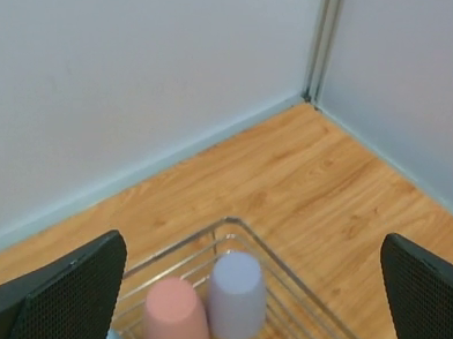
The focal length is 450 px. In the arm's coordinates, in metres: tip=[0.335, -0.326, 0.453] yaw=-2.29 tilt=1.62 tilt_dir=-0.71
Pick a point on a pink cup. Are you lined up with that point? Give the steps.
Pink cup: at (175, 319)
Where the gripper would land if lowered vertically: below the picture
Error right in the picture ≈ -0.054 m
Error up in the picture ≈ 0.120 m
Picture right, in the arm's axes = (cos(yaw), sin(yaw)) = (cos(-2.29), sin(-2.29)) = (-0.659, -0.752)
Picture up, in the arm's axes = (-sin(yaw), cos(yaw)) = (0.752, -0.659)
Move = error right × picture right + error up × picture up = -0.054 × (-0.659, -0.752) + 0.120 × (0.752, -0.659) = (0.126, -0.038) m
Goal = tip + move = (0.335, -0.326) + (0.126, -0.038) = (0.461, -0.364) m
Distance to move = √(0.126² + (-0.038)²) = 0.132 m
Lined up (within 0.02 m)? 0.132 ≥ 0.02, so no
